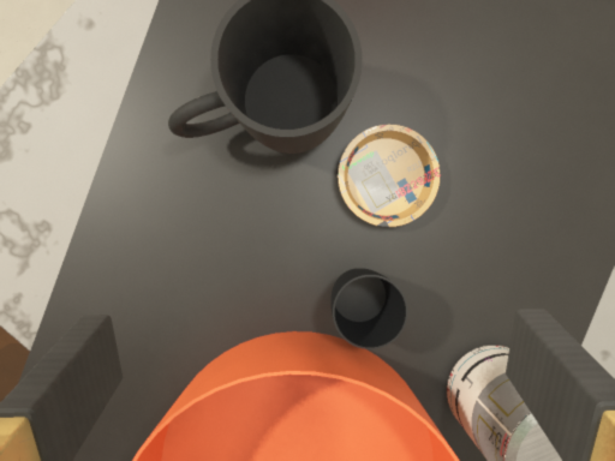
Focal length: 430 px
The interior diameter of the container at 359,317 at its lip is 48 millimetres.
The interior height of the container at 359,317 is 58 millimetres.
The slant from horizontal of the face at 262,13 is 89°.
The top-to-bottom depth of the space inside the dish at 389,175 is 13 millimetres.
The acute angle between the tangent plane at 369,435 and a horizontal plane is 0°.
